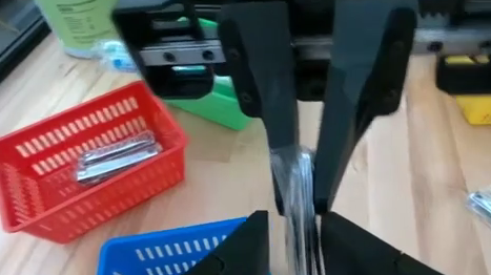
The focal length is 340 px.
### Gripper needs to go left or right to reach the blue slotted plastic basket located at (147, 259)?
Left, as far as I can tell.

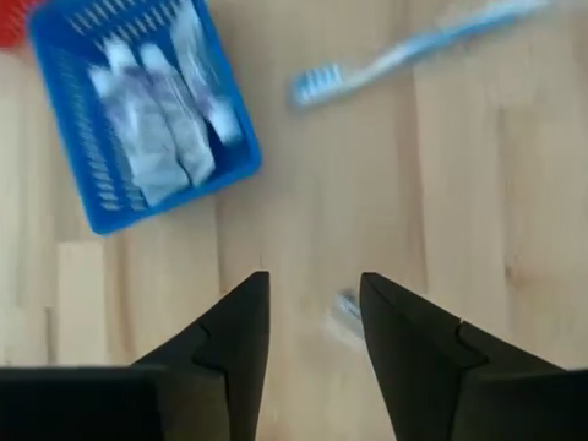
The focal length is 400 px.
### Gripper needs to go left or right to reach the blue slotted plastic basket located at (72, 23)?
Left, as far as I can tell.

